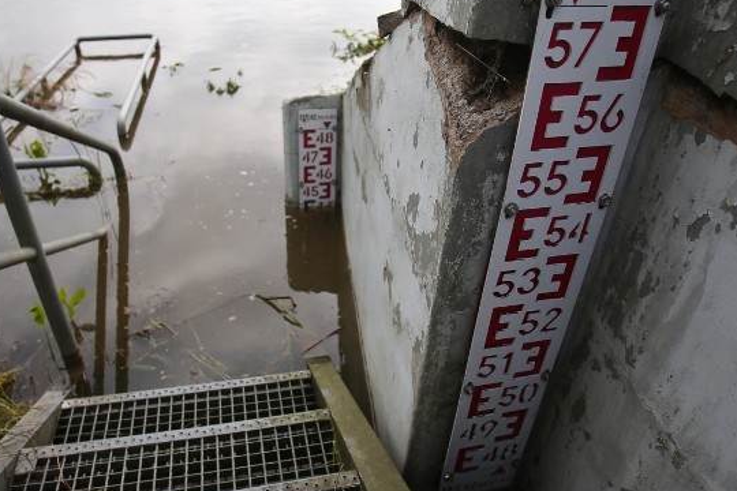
camera range to the point at (x=496, y=248): 1.2 m
camera range to the perforated metal plate at (x=168, y=465): 1.7 m
the metal railing post at (x=23, y=228) vs the white measuring board at (x=558, y=176) nearer: The white measuring board
the point at (x=610, y=63) camera range: 1.1 m
d(the metal railing post at (x=23, y=228), the white measuring board at (x=558, y=176)): 1.5 m
est. distance the point at (x=610, y=63) to the perforated metal plate at (x=168, y=465): 1.4 m
